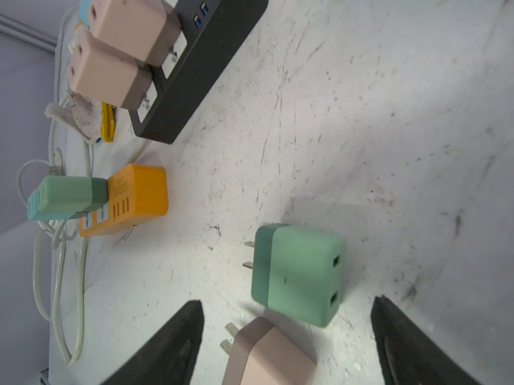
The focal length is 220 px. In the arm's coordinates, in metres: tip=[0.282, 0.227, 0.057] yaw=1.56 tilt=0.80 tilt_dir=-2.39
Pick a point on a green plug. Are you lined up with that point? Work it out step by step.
Green plug: pixel (298, 273)
Going straight down, the gripper lands at: (300, 297)
Error right in the picture ≈ -0.001 m
Error up in the picture ≈ 0.011 m
Picture right, in the arm's axes = (cos(yaw), sin(yaw)) = (cos(1.56), sin(1.56)) = (0.011, 1.000)
Picture up, in the arm's axes = (-sin(yaw), cos(yaw)) = (-1.000, 0.011)
Move = error right × picture right + error up × picture up = -0.001 × (0.011, 1.000) + 0.011 × (-1.000, 0.011) = (-0.011, -0.001) m
Goal = tip + move = (0.282, 0.227) + (-0.011, -0.001) = (0.271, 0.226) m
Distance to move = √((-0.011)² + (-0.001)²) = 0.011 m
Lined up (within 0.02 m)? 0.011 < 0.02, so yes
